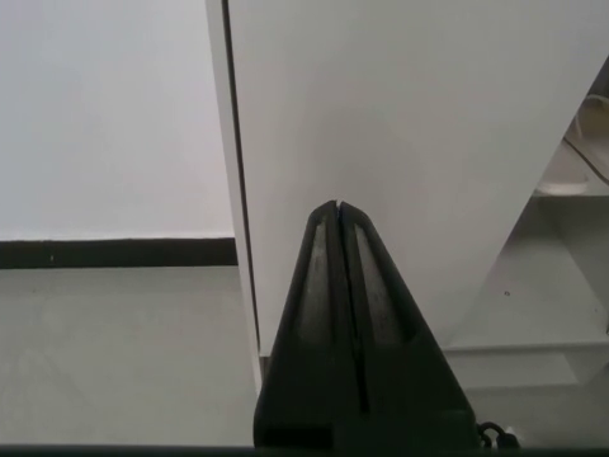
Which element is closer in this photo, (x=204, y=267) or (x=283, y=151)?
(x=283, y=151)

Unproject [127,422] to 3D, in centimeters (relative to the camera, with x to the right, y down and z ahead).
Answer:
(-22.8, 24.9, 53.4)

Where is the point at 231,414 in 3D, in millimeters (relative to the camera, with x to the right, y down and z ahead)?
(-95, 243, 544)

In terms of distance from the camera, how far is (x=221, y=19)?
20.3cm

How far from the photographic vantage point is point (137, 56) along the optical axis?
47.3 cm

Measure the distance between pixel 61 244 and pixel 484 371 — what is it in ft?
2.17

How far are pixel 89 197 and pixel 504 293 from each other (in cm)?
59.1

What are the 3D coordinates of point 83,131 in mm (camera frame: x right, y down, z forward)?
(-283, -124, 536)

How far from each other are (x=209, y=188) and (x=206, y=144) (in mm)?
73

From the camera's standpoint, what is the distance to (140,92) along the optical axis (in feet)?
1.64

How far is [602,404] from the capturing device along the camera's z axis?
1.853 feet

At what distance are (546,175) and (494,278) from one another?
0.701 ft

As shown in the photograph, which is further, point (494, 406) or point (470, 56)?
point (494, 406)

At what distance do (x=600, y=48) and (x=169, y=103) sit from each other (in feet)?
1.43

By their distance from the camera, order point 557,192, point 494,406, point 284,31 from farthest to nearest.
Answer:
point 494,406 > point 557,192 > point 284,31

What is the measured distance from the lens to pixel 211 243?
0.67 metres

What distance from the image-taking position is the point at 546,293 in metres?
0.55

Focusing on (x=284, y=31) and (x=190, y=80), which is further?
(x=190, y=80)

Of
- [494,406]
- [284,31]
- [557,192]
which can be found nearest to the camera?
[284,31]

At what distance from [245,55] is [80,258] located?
58.9cm

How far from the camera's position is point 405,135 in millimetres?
263

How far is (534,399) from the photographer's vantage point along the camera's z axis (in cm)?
56.7

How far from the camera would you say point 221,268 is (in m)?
0.70
